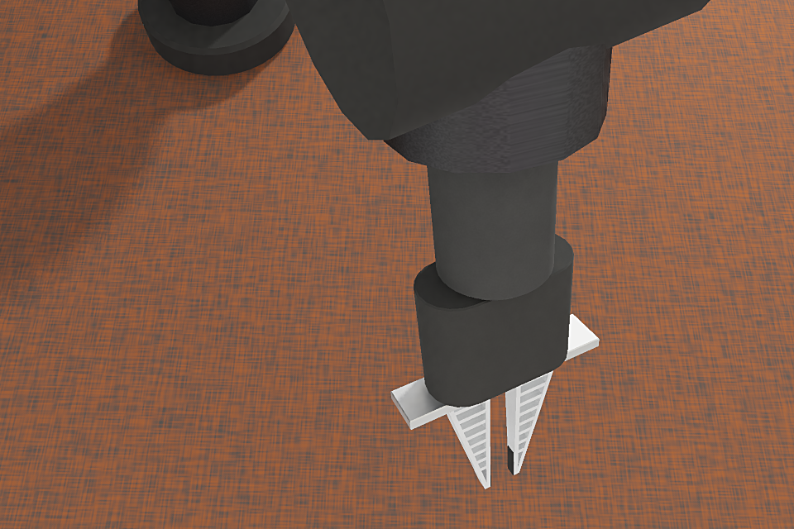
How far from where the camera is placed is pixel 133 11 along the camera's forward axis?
0.67 m

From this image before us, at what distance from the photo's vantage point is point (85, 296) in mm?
542

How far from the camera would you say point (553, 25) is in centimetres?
18.8

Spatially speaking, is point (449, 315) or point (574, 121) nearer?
point (574, 121)

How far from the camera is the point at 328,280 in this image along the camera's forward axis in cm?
55.1

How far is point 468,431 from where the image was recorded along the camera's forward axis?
0.35 meters

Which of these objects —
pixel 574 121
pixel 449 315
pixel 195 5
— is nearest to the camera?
pixel 574 121

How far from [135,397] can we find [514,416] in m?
0.29

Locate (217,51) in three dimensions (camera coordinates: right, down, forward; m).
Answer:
(-0.157, -0.186, 0.605)

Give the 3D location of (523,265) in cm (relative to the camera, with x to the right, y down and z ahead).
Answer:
(5.0, 0.0, 27.1)

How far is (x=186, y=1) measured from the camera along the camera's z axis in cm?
59.1

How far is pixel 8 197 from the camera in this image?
578 mm

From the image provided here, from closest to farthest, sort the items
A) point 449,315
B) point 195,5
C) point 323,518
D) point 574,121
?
1. point 574,121
2. point 449,315
3. point 323,518
4. point 195,5

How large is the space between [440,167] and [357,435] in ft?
1.03

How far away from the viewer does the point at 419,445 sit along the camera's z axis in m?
0.50

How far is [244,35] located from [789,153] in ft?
1.62

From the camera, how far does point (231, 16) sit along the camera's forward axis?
610 millimetres

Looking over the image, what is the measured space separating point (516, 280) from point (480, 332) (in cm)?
3.1

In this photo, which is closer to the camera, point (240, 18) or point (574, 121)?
point (574, 121)

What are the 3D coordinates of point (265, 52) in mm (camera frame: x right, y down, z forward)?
(-119, -193, 629)

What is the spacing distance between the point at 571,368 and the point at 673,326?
9.1 centimetres

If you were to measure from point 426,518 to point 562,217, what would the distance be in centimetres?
26.5

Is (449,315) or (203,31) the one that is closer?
(449,315)
